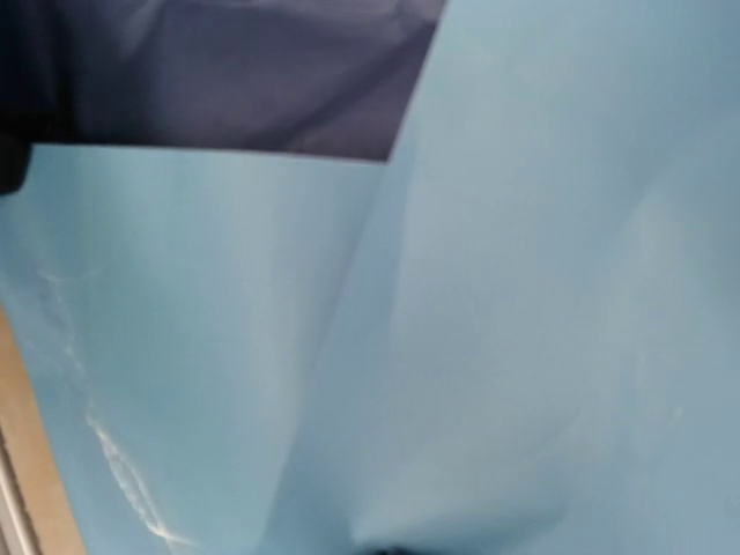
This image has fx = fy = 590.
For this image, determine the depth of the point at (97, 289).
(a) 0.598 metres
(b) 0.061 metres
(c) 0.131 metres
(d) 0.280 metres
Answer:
(c) 0.131 metres
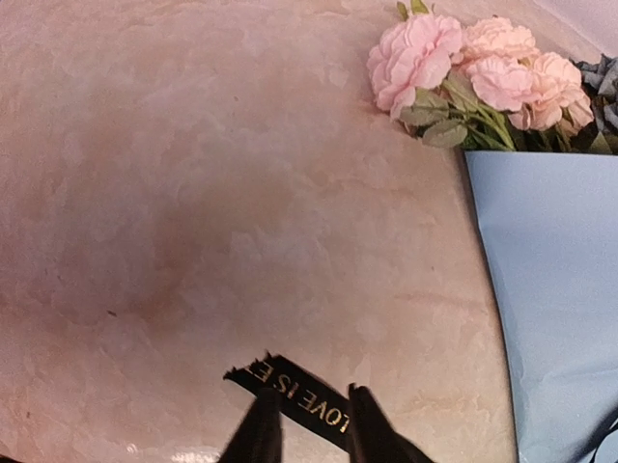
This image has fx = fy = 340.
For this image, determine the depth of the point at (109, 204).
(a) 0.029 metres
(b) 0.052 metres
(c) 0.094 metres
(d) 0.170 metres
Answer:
(d) 0.170 metres
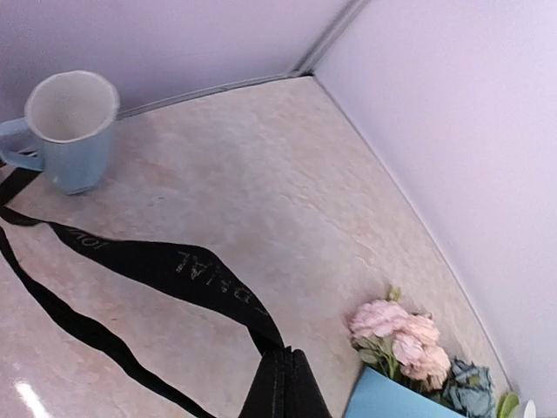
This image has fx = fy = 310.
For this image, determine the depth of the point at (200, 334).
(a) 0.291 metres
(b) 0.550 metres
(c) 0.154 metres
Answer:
(a) 0.291 metres
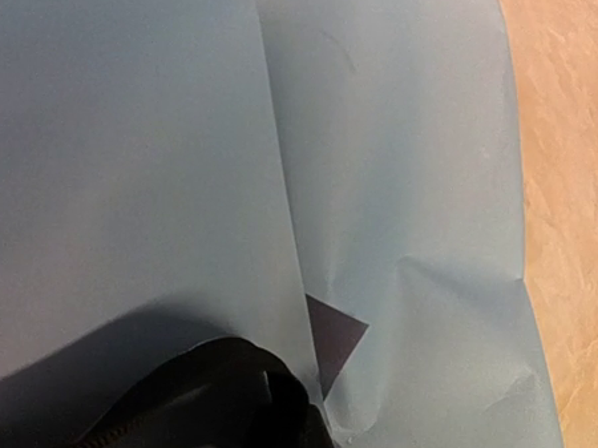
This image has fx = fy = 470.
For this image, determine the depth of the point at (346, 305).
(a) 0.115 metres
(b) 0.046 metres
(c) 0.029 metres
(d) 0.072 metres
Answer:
(a) 0.115 metres
